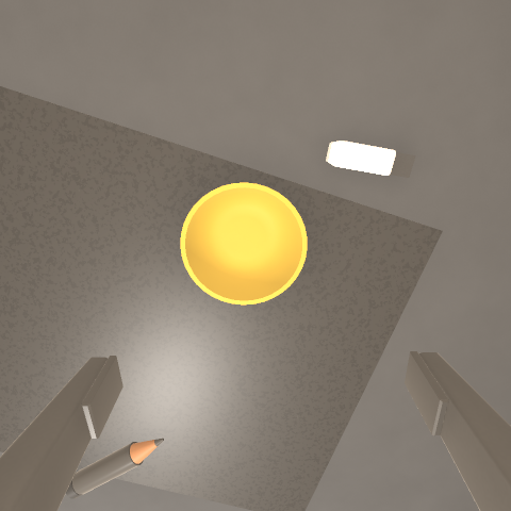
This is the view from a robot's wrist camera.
Q1. Range to the bowl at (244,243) (metres)?
A1. 0.244 meters

Q2. Is moving up or moving down in the wrist cam view what aims the gripper at the marker?
A2. Down

Q3. how far till the fingertips are even with the marker
Report lengths in metres.
A3. 0.106 meters

Q4. What is the two-direction offset between the gripper axis and the plug (metres)?
A4. Right by 0.069 meters, up by 0.045 meters

Q5. What two moves in the plane normal to the approach direction would put the TCP in line with the spot at (139,492) (metres)?
A5. Left by 0.105 meters, down by 0.243 meters

